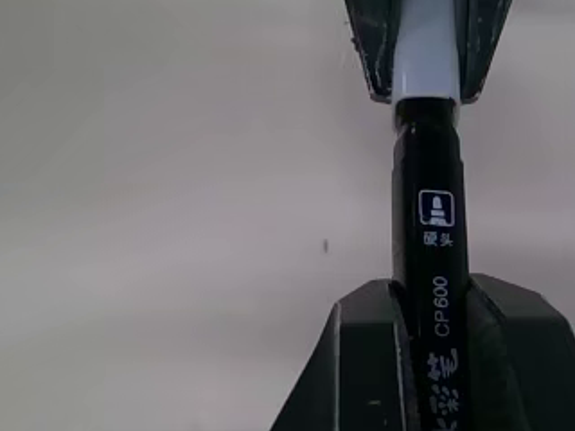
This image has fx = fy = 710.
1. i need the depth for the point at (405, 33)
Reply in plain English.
The depth is 11cm.
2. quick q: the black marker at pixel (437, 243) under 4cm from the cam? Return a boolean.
False
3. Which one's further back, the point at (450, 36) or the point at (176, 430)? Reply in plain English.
The point at (176, 430) is further.
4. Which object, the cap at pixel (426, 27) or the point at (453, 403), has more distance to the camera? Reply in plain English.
The cap at pixel (426, 27) is further away.
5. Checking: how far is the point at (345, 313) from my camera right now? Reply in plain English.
I'd say 8cm.
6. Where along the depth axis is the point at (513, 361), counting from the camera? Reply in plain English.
It's roughly 7cm from the lens.
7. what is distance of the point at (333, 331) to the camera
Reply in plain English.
About 8cm from the camera.
